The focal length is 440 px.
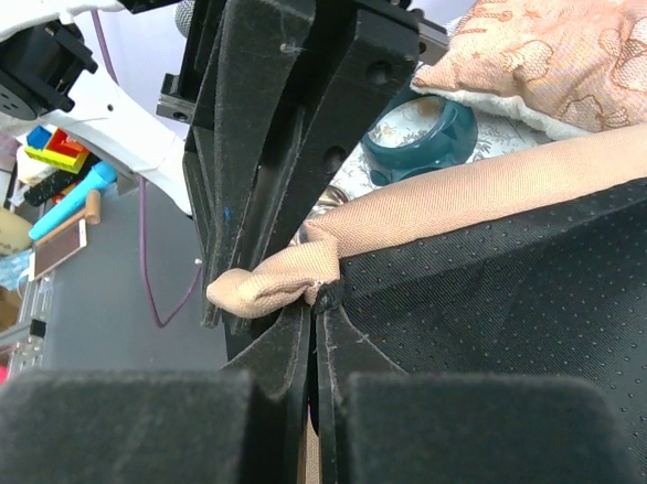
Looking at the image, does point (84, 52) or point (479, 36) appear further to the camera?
point (479, 36)

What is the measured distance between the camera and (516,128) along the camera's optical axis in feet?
1.872

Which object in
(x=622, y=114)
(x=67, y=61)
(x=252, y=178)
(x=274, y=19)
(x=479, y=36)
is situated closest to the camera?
(x=274, y=19)

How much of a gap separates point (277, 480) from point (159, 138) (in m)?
0.461

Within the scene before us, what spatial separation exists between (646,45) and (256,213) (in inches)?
19.28

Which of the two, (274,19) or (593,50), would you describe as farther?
(593,50)

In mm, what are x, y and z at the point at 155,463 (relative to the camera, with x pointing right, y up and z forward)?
(-12, -16, 30)

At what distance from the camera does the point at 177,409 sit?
0.032 metres

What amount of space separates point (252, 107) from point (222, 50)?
0.060ft

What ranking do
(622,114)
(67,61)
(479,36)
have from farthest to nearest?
(479,36) > (622,114) > (67,61)

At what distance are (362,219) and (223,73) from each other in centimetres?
7.5

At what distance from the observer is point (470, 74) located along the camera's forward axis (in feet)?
1.678

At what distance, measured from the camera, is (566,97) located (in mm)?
483

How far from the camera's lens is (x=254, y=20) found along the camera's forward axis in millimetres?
113

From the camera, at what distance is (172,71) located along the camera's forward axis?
2.391 feet

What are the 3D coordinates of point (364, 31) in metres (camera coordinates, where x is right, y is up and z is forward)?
(0.011, 0.058, 0.119)

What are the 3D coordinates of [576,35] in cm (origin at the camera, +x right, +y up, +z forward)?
(27.6, 22.5, 46.9)

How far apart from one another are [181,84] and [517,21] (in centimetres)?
47.0

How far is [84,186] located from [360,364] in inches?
36.90

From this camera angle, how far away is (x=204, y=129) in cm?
17.1

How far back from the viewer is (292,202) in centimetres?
15.2

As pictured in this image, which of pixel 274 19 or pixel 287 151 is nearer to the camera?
pixel 274 19

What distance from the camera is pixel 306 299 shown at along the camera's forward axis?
5.09 inches
